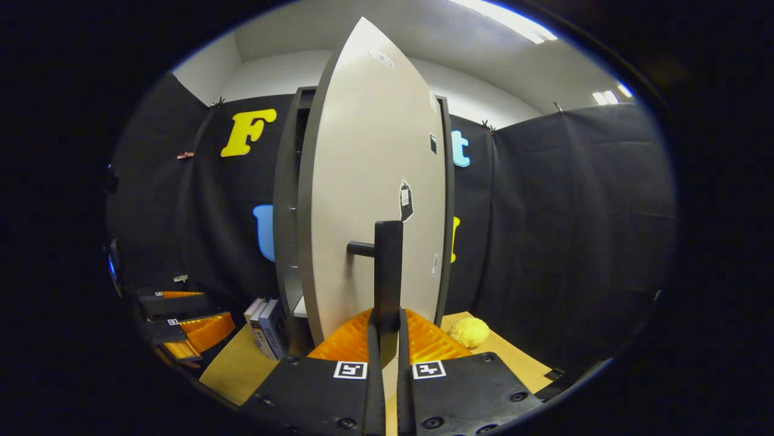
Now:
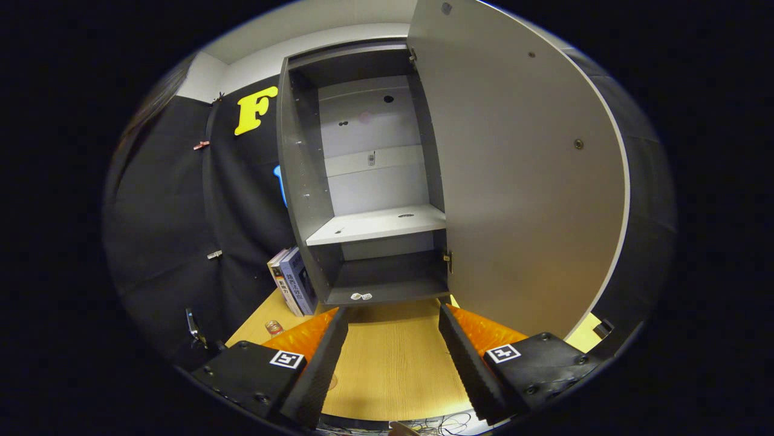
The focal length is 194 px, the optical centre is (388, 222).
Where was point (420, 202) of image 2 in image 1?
hidden
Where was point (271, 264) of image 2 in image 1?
[248, 315]
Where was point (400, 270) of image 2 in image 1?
hidden
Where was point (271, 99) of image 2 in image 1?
[266, 125]
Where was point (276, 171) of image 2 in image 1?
[255, 211]
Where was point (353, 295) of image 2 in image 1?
hidden
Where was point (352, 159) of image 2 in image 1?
hidden
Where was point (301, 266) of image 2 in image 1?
[276, 320]
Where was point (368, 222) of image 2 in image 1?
hidden
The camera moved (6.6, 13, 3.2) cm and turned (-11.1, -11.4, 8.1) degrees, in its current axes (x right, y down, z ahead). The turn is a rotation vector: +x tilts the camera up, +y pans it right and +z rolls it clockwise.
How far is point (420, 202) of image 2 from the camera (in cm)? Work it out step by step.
In image 1: hidden, so can't triangulate
Depth by eye ≈ 61.2 cm
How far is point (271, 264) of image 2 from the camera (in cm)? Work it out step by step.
In image 1: (248, 315)
Lens distortion: too large to triangulate
Depth by eye ≈ 46.8 cm
